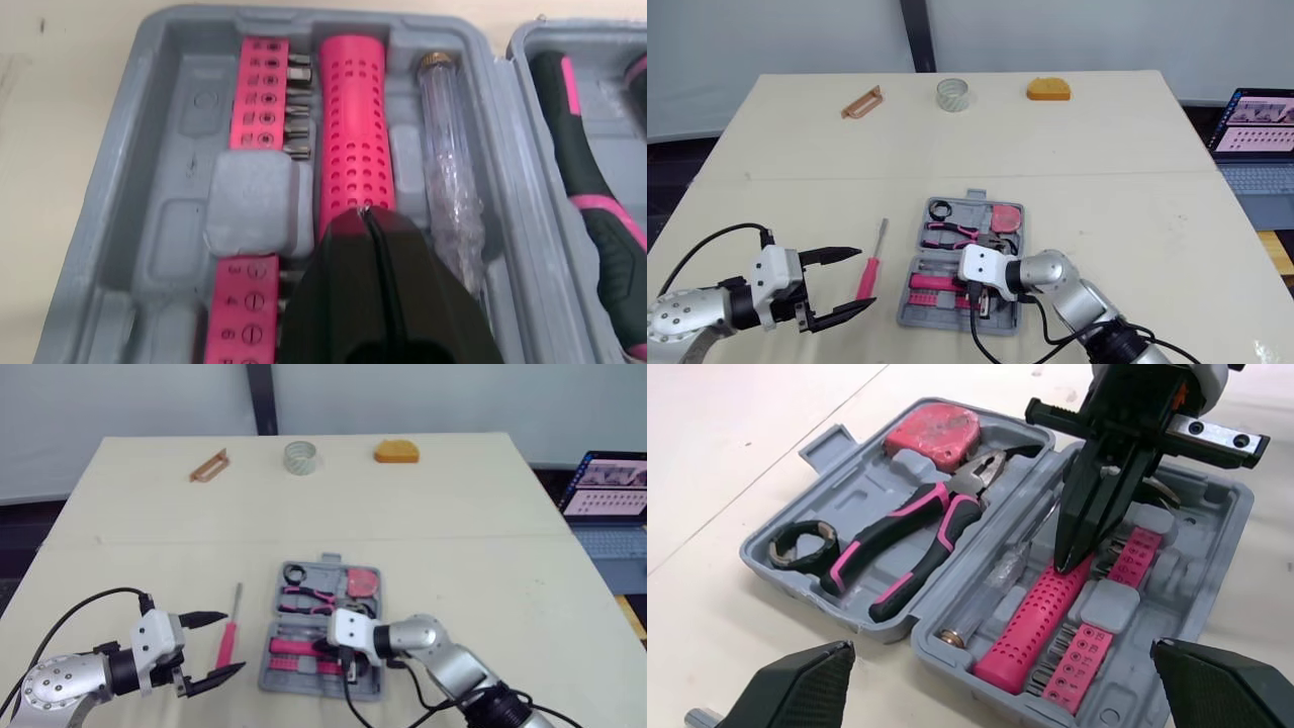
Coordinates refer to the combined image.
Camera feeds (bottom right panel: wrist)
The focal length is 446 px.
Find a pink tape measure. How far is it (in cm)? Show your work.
Pixel: (934, 430)
Edges: (900, 423), (975, 445)
Span in the image = √((975 - 900)² + (445 - 423)²) = 78 px
Physical span ≈ 6.0 cm
Depth = focal length × physical span / span in the image = 446 × 6.0 / 78 = 34.3 cm
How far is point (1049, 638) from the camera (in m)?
0.221
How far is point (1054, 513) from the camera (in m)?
0.269
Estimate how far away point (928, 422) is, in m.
0.330
